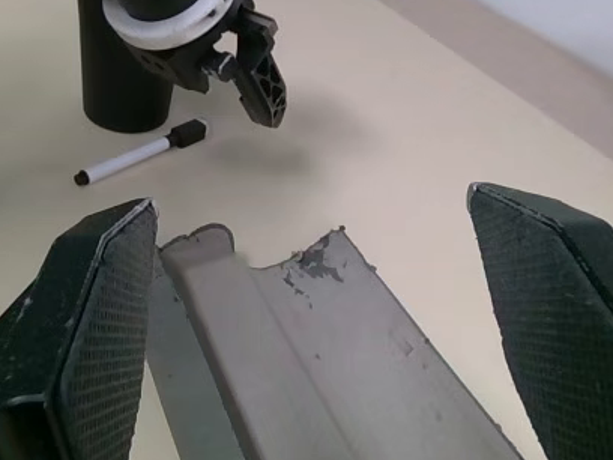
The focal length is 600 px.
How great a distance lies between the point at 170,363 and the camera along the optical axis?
0.248 m

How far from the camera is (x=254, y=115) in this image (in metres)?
0.357

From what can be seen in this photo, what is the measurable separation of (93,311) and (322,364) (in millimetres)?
218

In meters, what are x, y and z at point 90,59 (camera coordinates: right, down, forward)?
(-0.135, -0.107, 0.357)

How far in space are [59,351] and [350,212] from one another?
0.324 metres

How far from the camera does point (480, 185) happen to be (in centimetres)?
10.4

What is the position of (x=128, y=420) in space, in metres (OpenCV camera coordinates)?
(-0.024, 0.026, 0.080)

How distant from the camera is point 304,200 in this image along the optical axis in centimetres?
38.0

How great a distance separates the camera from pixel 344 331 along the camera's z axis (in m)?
0.295

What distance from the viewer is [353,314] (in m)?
0.304

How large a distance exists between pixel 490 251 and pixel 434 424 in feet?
0.620

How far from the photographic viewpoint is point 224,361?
26.3 cm

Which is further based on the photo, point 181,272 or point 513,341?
point 181,272

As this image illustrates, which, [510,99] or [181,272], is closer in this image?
[181,272]

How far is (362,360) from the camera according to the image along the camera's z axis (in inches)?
11.21

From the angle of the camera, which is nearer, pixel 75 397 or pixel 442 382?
pixel 75 397

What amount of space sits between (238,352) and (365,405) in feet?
0.196

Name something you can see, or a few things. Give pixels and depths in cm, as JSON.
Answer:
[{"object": "white marker", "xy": [141, 154], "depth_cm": 37.1}]
